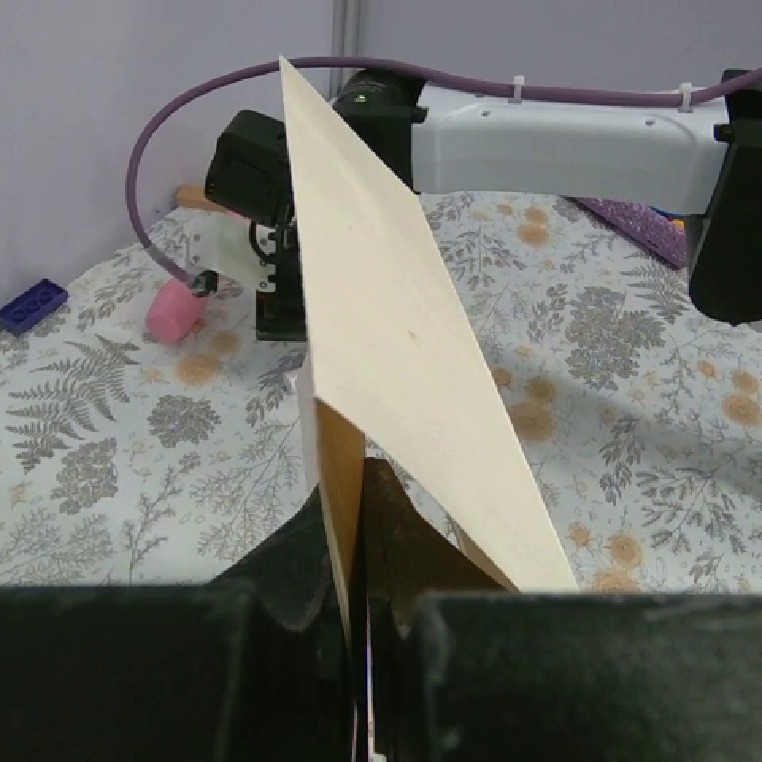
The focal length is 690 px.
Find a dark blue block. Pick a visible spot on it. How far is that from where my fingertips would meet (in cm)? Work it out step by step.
Where the fingertips would meet: at (361, 474), depth ≈ 14.9 cm
Dark blue block: at (43, 297), depth ≈ 66.0 cm
Forward = object depth − fingertip depth = 66.0 − 14.9 = 51.1 cm
Right of the fingertips ≈ -31.6 cm
Down from the fingertips ≈ -10.7 cm
Straight-line distance = √(forward² + right² + down²) = √(51.1² + (-31.6)² + (-10.7)²) = 61.0 cm
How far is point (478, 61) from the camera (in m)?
0.87
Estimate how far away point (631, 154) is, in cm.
40.0
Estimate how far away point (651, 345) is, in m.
0.72
